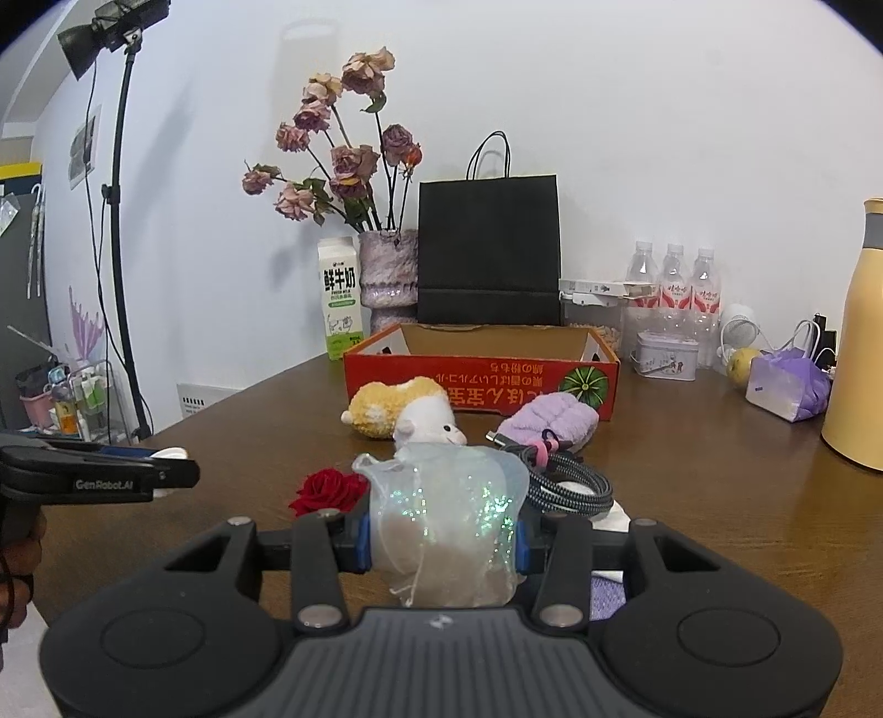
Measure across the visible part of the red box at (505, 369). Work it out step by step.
Actual span ~ 32.2 cm
Edge pixels: (343, 362), (617, 374)
Span in the image = sqrt((617 - 343)**2 + (374 - 362)**2) = 274 px
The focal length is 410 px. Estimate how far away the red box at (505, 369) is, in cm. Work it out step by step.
Depth = focal length * actual span / span in the image = 410 * 32.2 / 274 = 48.2 cm
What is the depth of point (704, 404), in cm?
49.1
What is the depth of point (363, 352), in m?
0.534
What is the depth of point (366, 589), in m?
0.223
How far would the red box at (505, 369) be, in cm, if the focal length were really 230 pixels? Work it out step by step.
Depth = focal length * actual span / span in the image = 230 * 32.2 / 274 = 27.0 cm
